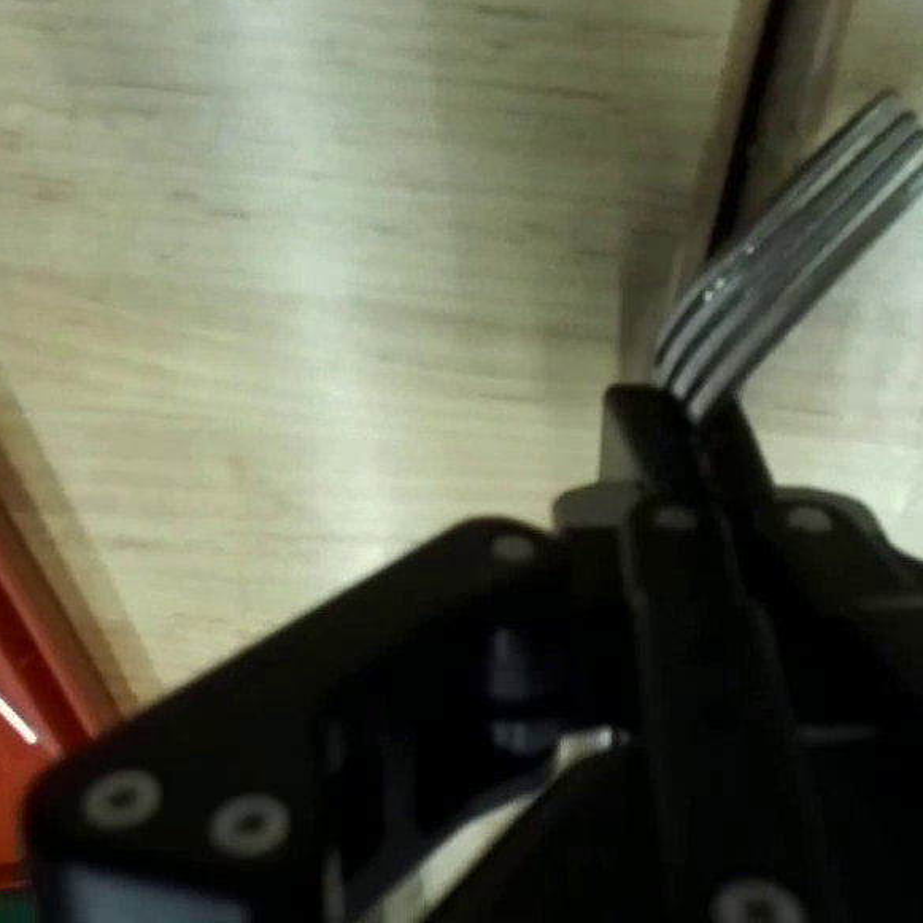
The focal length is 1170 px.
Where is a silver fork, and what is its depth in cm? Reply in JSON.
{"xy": [868, 173], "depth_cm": 15.6}
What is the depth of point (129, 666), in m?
0.235
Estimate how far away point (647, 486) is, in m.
0.142
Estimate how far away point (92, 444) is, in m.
0.201
